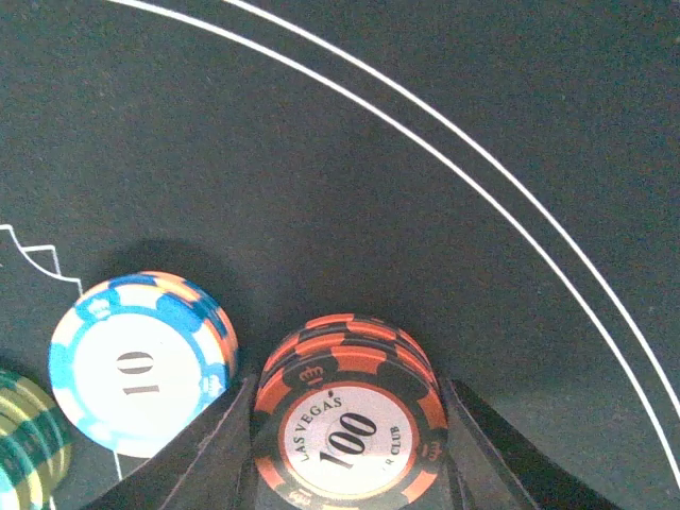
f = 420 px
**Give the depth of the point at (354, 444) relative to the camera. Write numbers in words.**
eight centimetres

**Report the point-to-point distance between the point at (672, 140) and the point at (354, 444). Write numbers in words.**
nine centimetres

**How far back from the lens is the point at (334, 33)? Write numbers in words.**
nine centimetres

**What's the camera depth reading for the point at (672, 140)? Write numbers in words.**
nine centimetres

